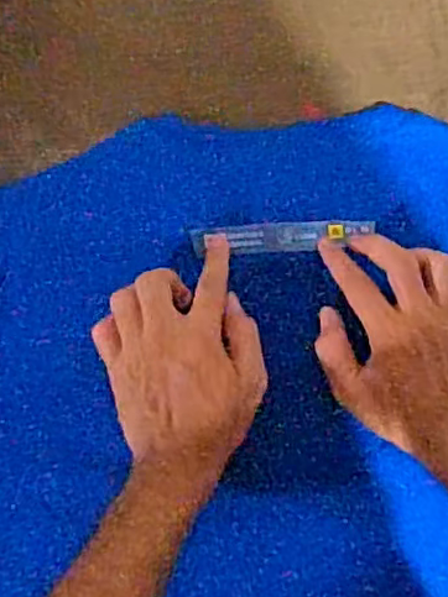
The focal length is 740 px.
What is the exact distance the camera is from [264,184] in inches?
21.59

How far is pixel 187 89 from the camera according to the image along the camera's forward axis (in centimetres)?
55.1

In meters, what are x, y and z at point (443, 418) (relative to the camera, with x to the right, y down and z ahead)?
(0.140, 0.075, 0.478)

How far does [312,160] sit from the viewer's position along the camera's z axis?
0.549 meters

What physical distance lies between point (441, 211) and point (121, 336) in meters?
0.251

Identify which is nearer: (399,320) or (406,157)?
(399,320)

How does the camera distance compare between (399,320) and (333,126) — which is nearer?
(399,320)

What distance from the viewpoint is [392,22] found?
54.3cm

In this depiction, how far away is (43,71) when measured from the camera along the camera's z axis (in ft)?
1.813

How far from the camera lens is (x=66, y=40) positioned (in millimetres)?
554

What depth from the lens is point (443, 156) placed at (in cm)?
54.6

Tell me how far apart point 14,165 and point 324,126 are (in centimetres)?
23.6

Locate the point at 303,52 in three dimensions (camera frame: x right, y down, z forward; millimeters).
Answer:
(61, -189, 546)

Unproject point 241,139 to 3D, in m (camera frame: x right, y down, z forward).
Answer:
(0.014, -0.122, 0.551)

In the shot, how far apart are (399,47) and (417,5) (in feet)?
0.122

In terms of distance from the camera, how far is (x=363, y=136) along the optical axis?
0.547 metres

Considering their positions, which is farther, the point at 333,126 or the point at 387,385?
the point at 333,126

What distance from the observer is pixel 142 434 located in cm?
49.7

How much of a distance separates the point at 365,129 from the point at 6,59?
0.911ft

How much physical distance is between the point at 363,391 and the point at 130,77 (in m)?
0.288

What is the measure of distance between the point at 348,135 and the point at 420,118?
0.057m
